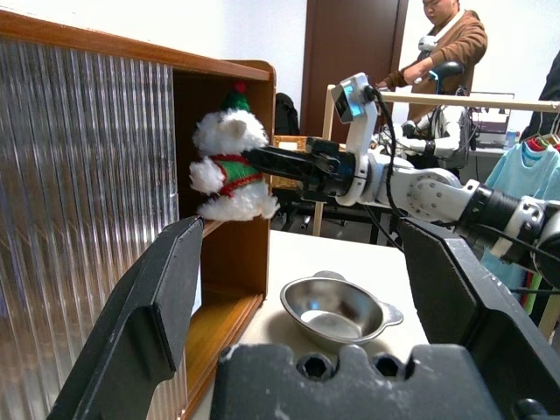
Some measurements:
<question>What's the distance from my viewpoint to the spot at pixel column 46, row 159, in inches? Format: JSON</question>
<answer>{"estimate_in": 5.9}</answer>
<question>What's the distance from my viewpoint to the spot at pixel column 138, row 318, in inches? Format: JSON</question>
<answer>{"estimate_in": 2.7}</answer>
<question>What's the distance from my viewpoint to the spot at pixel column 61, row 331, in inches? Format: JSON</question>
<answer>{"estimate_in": 6.6}</answer>
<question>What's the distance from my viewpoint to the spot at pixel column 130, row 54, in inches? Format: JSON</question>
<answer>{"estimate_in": 7.2}</answer>
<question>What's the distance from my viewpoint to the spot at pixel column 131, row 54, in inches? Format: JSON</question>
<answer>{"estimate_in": 7.2}</answer>
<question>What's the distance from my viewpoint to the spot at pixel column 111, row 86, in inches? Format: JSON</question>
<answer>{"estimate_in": 7.1}</answer>
